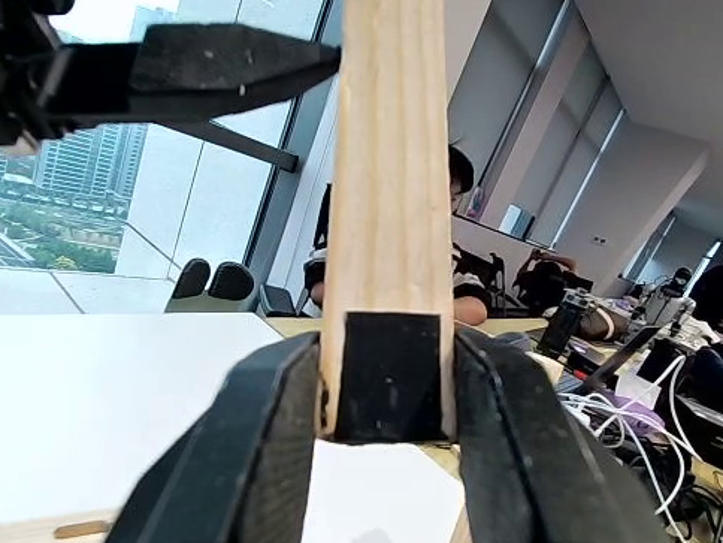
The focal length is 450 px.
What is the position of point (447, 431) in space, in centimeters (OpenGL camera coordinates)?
(1.7, -3.3, -8.9)

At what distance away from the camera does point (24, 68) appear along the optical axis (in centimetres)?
12.6

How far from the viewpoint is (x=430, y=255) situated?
0.338ft

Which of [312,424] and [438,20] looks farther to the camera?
[438,20]

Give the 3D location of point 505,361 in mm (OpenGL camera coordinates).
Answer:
(26, -16, -78)

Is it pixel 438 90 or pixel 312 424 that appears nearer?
pixel 312 424

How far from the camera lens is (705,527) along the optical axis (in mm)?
651

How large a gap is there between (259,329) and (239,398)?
66.8 cm

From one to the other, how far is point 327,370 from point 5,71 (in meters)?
0.113

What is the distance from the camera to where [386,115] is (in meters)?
0.119

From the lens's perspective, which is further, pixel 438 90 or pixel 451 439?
pixel 438 90

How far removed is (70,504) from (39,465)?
0.153ft

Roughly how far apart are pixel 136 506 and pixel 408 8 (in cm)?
13.5

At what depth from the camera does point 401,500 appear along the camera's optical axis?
1.477 ft

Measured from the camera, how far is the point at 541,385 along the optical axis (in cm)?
6.9

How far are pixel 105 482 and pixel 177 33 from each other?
1.165ft

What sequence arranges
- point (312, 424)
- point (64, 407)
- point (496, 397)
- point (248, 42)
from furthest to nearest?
1. point (64, 407)
2. point (248, 42)
3. point (312, 424)
4. point (496, 397)

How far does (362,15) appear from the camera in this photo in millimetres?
134

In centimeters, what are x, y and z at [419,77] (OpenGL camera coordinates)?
(1.5, 5.1, -12.4)

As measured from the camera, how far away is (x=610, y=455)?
0.058 m

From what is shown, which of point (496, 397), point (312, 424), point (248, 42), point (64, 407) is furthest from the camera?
point (64, 407)

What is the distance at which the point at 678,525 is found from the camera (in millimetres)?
624
